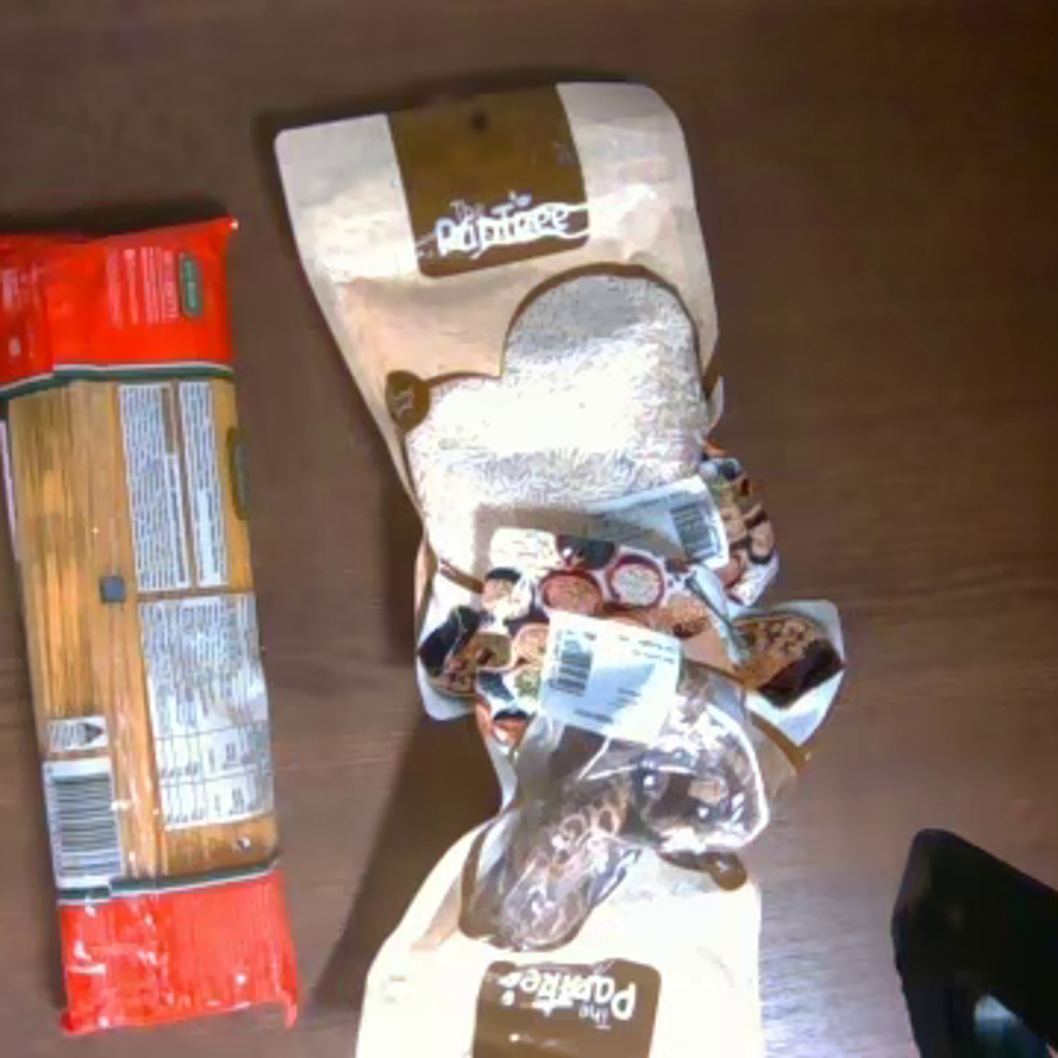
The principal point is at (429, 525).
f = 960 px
Please state where the barcode label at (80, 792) is relative to the camera as three numbers (x, y, z) in cm, using axes x right, y down, z forward. -> [-12.1, 9.2, 33.0]
Taking the camera as the origin, where is the orange-topped packet? Express it as x, y, z in cm along x right, y down, z forward. -> [-11.5, -7.8, 34.0]
